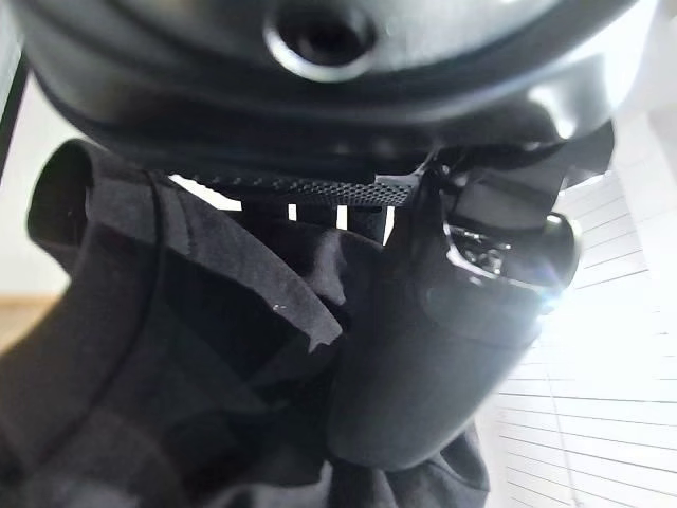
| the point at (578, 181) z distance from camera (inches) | 3 |
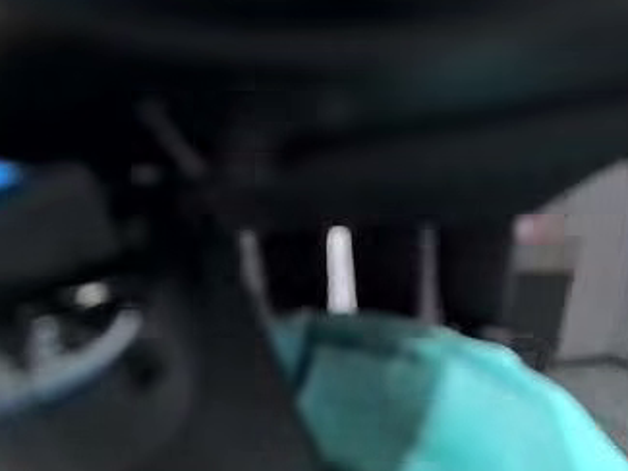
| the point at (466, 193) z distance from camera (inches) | 3 |
